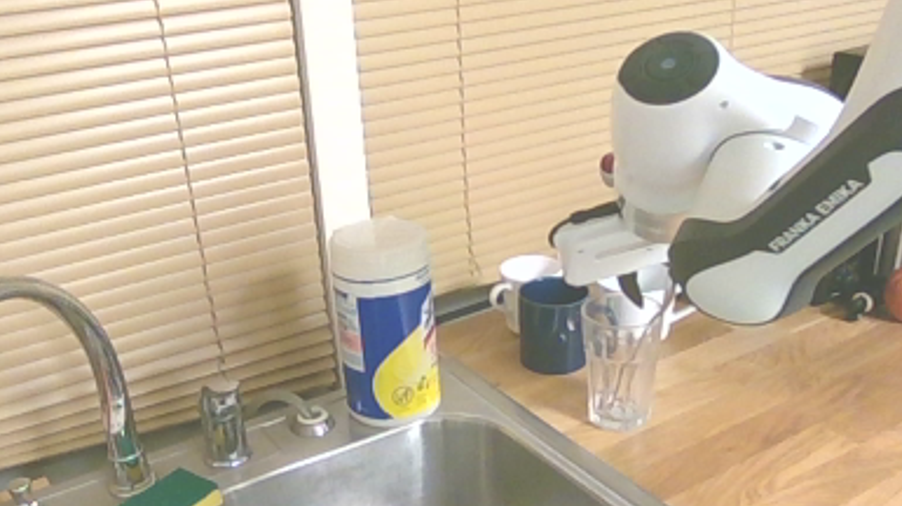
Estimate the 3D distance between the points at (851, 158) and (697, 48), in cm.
17.4
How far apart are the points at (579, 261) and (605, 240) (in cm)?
3.4
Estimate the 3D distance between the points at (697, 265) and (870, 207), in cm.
12.7
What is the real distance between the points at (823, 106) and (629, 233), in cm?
20.1
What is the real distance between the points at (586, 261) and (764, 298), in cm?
22.5
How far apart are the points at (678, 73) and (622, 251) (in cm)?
21.8
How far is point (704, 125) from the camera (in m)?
0.66
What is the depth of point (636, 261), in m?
0.84
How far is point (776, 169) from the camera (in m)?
0.63
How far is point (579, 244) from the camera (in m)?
0.81
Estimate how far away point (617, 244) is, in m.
0.82
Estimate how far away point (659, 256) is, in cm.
84.4
